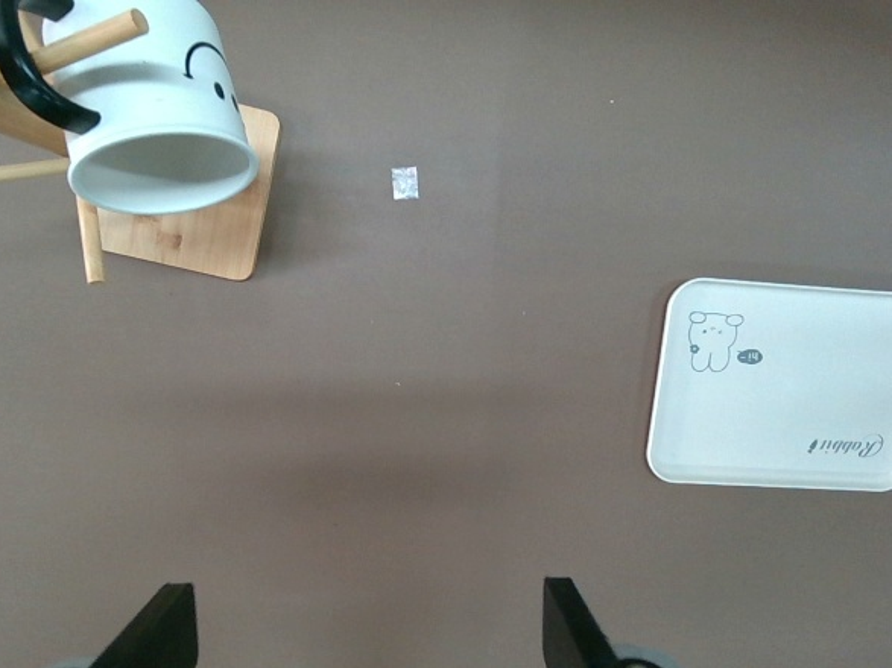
Work out how much the end effector should move sideways and vertically to point at the cup seen at (x=149, y=107).
[A] right: 0.112 metres; up: 0.176 metres
[B] left: 0.112 metres; up: 0.176 metres
[C] right: 0.112 metres; down: 0.176 metres
[D] left: 0.112 metres; down: 0.176 metres
[B]
How far must the end effector move forward until its tips are level with the cup seen at (x=149, y=107)?
[A] 0.125 metres
[B] 0.081 metres
[C] 0.052 metres
[A]
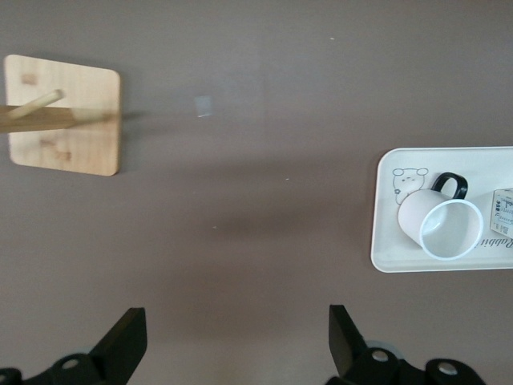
How far must the end effector move forward until its tips are level with the tray seen at (x=385, y=241)?
[A] 0.734 metres
[B] 0.375 metres
[B]
